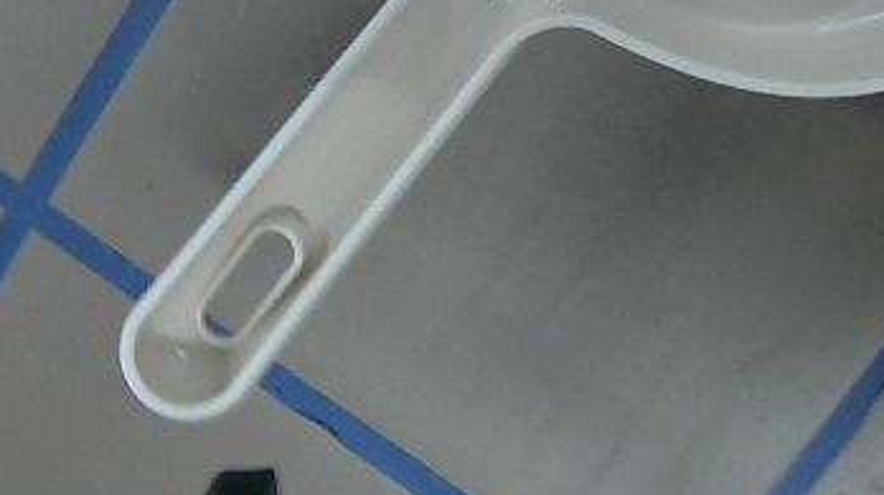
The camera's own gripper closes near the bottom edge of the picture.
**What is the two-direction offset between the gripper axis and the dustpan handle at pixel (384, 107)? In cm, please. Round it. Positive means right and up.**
[-5, 3]

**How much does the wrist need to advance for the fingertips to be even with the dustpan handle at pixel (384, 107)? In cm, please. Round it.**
12

